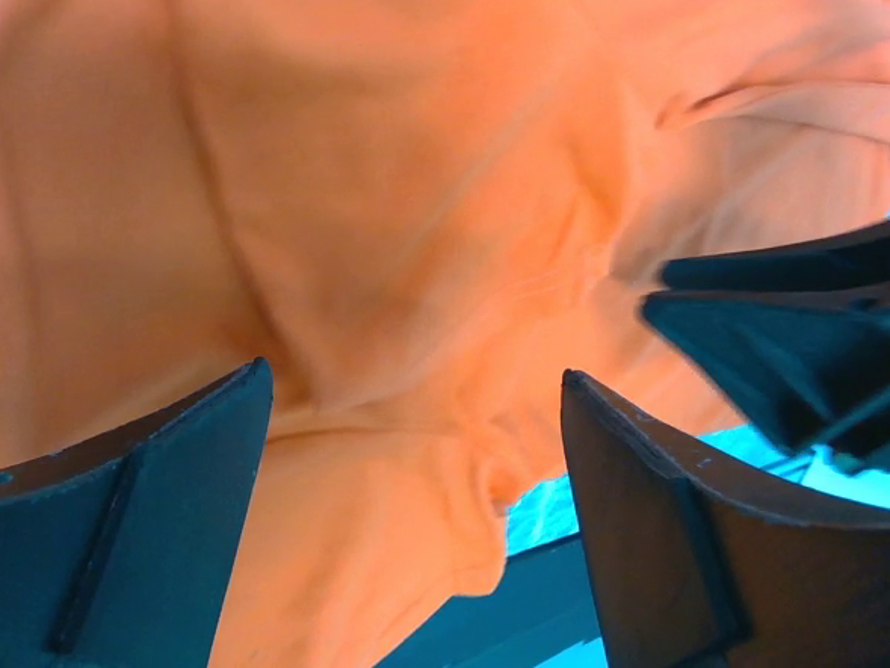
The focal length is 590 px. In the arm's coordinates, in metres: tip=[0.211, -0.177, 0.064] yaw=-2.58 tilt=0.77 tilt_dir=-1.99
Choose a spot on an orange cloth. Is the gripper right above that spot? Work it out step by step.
Orange cloth: pixel (401, 170)
Going straight down, the gripper lands at: (310, 299)
Gap right in the image ≈ 0.034 m
Gap up in the image ≈ 0.037 m
Image right, in the arm's axes = (cos(yaw), sin(yaw)) = (cos(-2.58), sin(-2.58)) = (-0.846, -0.533)
Image up, in the arm's axes = (-sin(yaw), cos(yaw)) = (0.533, -0.846)
Move = gap right × image right + gap up × image up = 0.034 × (-0.846, -0.533) + 0.037 × (0.533, -0.846) = (-0.009, -0.049) m
Target = tip + move = (0.211, -0.177) + (-0.009, -0.049) = (0.202, -0.226) m
Distance to move = √((-0.009)² + (-0.049)²) = 0.050 m
Lined up (within 0.02 m)? 0.050 ≥ 0.02, so no
